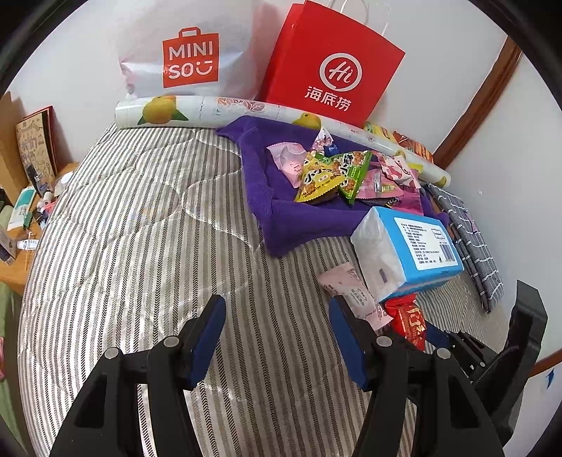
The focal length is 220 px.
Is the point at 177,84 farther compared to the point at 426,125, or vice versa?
the point at 426,125

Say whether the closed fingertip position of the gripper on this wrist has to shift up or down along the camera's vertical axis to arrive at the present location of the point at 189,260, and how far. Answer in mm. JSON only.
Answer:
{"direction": "up", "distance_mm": 20}

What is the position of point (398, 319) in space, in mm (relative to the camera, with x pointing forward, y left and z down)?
(178, -118, 73)

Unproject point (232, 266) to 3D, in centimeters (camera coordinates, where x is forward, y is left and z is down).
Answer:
(18.7, 4.0, 1.9)

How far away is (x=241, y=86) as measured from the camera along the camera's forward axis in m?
0.293

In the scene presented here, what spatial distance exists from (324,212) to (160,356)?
185 mm

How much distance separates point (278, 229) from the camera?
19.7cm

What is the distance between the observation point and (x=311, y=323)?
0.576 feet

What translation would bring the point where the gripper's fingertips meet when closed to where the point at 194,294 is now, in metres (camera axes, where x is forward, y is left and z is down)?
(0.031, 0.066, 0.006)

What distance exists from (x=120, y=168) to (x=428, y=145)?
2.911 ft

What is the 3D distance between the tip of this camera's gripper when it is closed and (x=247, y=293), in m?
0.052

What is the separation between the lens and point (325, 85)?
1.045 ft

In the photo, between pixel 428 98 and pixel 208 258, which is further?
pixel 428 98

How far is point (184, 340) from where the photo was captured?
2.94 inches

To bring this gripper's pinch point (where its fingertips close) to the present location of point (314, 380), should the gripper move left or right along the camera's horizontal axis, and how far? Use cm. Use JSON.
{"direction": "right", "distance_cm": 3.0}

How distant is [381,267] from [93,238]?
28.8cm

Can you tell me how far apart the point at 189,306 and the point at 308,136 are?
31.9 cm

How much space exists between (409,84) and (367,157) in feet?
1.471

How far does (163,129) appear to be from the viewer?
0.919 ft

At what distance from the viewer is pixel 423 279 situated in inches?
7.11

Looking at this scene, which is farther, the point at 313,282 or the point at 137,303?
the point at 313,282

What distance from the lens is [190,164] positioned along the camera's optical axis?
0.249 metres

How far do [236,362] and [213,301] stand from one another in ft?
0.217

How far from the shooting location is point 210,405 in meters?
0.114

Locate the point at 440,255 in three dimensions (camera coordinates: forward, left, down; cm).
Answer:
(20.2, -19.5, 1.4)

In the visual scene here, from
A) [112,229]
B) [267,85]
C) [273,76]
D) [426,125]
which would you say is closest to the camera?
[112,229]

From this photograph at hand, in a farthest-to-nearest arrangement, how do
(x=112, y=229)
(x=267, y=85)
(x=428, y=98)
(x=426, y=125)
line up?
1. (x=426, y=125)
2. (x=428, y=98)
3. (x=267, y=85)
4. (x=112, y=229)
